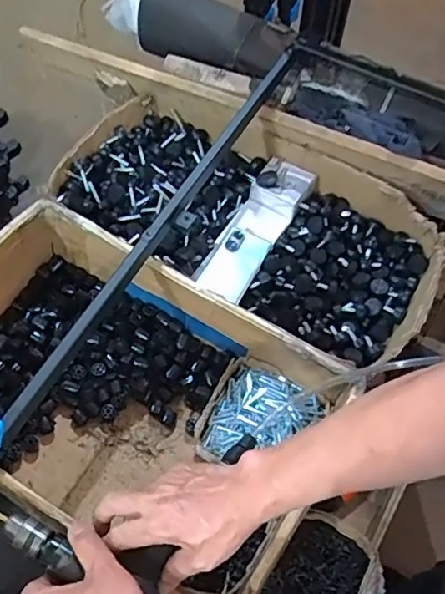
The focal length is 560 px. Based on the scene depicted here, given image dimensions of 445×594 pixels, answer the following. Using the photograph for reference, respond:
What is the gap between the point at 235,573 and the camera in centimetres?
65.1

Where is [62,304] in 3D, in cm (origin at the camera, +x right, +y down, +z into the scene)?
(-24.8, 1.2, 85.1)

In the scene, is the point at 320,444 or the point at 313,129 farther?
the point at 313,129

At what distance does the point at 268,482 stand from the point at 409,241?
21.70 inches

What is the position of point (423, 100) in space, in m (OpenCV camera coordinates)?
(0.313, -0.305, 0.927)

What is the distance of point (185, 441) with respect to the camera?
31.16 inches

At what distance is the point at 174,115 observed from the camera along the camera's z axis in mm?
1017

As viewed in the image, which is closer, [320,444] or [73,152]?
[320,444]

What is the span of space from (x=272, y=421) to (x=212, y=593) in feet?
0.760

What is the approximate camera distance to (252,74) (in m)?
1.066

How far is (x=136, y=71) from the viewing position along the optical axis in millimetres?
976

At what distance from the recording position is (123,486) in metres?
0.765

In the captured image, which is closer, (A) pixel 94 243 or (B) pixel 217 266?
(A) pixel 94 243

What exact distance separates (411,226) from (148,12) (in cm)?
64.2

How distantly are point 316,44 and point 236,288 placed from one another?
431 millimetres

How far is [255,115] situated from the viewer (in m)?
0.955

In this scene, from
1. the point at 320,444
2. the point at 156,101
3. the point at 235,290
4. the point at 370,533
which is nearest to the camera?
the point at 320,444

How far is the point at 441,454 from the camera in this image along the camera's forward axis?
0.452 m

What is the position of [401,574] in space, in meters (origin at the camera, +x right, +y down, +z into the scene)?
(0.427, 0.666, 1.339)

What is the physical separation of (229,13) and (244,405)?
726 millimetres

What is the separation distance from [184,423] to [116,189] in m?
0.411

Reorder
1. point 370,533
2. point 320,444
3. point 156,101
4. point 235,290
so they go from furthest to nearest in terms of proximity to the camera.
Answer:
point 156,101, point 235,290, point 370,533, point 320,444

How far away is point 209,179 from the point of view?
3.230 ft
